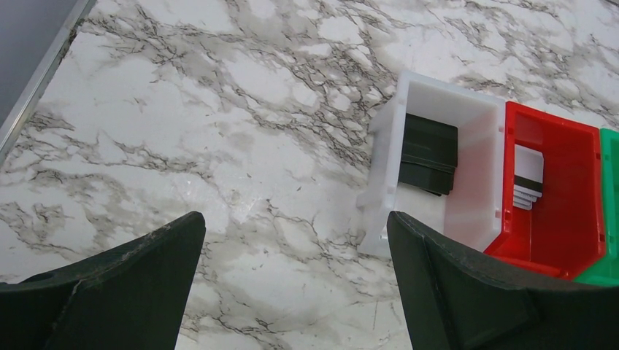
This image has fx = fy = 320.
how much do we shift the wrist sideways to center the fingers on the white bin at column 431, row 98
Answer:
0.134 m right.
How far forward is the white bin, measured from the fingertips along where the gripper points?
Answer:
0.197 m.
